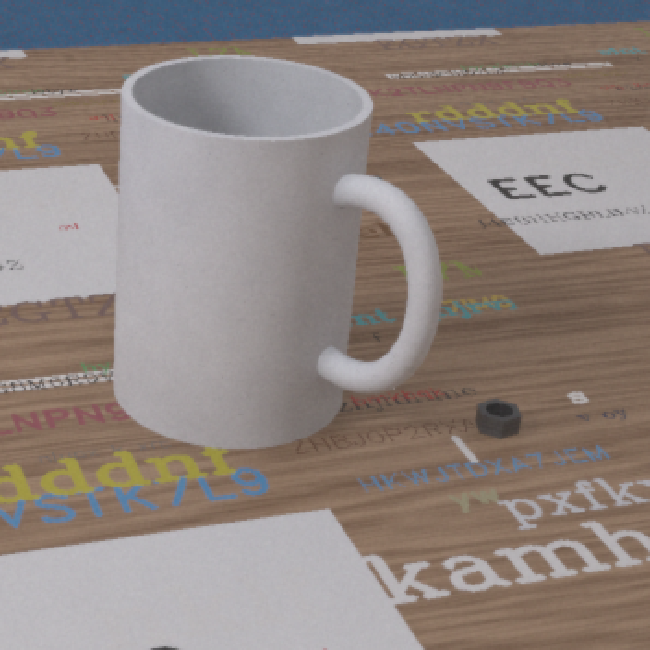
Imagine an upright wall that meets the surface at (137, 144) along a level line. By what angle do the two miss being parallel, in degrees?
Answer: Around 0°
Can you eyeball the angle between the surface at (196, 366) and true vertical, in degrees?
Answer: Around 0°
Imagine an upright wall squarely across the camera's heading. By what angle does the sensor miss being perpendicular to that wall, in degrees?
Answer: Around 63°
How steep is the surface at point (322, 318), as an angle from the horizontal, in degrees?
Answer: Around 90°
